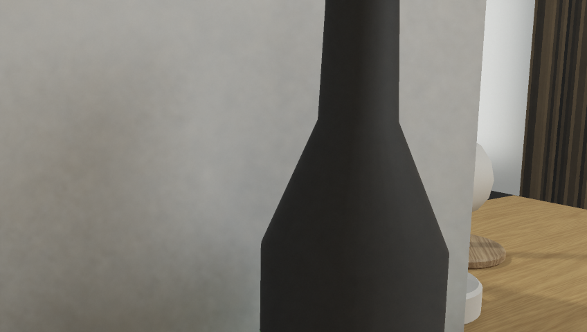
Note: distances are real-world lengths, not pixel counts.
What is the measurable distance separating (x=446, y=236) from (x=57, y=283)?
0.21 metres

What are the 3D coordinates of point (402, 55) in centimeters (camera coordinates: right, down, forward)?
(5.7, -5.8, 30.0)

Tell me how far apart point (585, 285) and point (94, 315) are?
0.66 meters

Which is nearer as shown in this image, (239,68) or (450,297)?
(239,68)

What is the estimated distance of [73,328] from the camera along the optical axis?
26.0cm

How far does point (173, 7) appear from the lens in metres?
0.26

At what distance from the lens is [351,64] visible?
20.9 centimetres

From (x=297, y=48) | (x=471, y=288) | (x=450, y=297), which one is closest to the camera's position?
(x=297, y=48)

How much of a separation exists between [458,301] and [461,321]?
0.51 inches

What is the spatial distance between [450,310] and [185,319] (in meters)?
0.16

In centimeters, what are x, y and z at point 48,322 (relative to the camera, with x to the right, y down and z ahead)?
(-11.0, 7.0, 25.6)

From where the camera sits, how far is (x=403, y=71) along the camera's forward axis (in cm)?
30.2

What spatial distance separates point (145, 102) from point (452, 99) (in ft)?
0.54

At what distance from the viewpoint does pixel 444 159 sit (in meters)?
0.32

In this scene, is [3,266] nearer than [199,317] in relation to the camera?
Yes

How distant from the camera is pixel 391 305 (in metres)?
0.20

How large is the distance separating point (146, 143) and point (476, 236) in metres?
0.73

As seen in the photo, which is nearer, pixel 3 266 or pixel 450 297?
pixel 3 266

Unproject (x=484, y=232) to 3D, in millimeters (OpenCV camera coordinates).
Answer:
(324, 113, 964)

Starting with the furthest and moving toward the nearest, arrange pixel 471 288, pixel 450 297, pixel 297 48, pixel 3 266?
pixel 471 288 → pixel 450 297 → pixel 297 48 → pixel 3 266

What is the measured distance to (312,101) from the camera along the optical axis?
0.29 metres

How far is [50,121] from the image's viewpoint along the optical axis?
24.4cm

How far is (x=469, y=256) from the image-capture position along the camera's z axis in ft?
2.57
